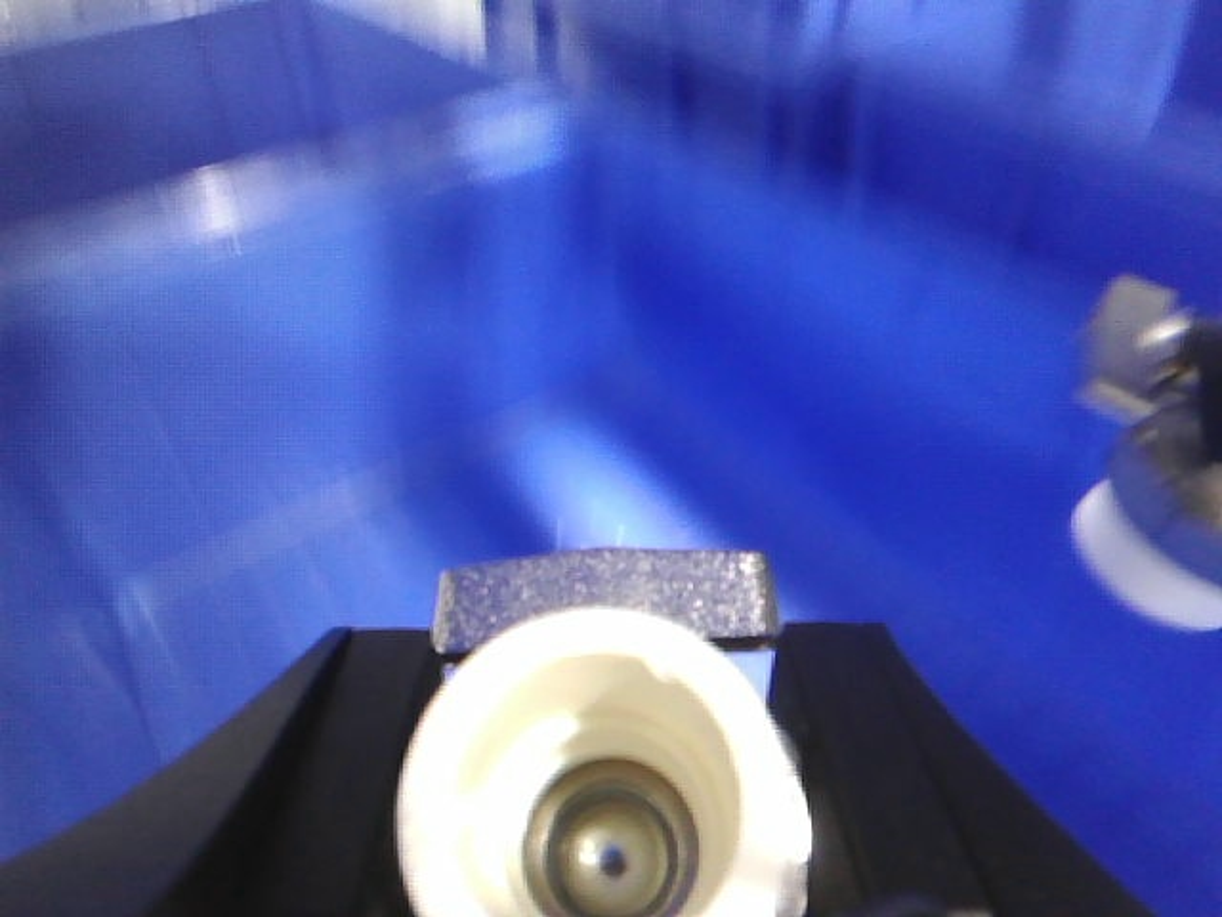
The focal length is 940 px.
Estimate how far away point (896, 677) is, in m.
0.097
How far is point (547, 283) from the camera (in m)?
0.488
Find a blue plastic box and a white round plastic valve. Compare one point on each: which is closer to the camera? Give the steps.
Blue plastic box: pixel (382, 383), depth ≈ 45.8 cm
White round plastic valve: pixel (600, 725), depth ≈ 10.1 cm
Depths: 10.1 < 45.8
Closer to the camera: white round plastic valve
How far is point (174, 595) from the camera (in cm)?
43.5
